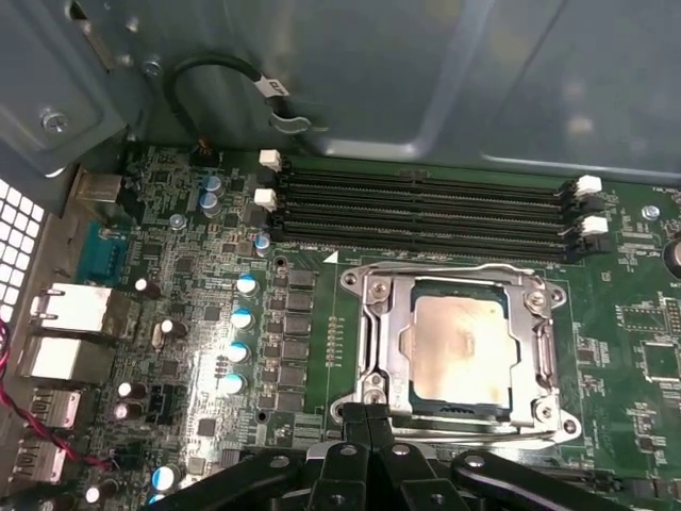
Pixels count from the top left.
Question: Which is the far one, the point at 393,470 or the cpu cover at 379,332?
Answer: the cpu cover at 379,332

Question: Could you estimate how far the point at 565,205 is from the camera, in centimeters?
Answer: 19.7 centimeters

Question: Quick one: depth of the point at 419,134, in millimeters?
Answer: 196 millimeters

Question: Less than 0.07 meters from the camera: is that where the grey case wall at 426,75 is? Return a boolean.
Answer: false

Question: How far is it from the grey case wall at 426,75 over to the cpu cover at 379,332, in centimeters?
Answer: 10.4 centimeters

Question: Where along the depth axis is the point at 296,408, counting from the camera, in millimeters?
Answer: 170 millimeters

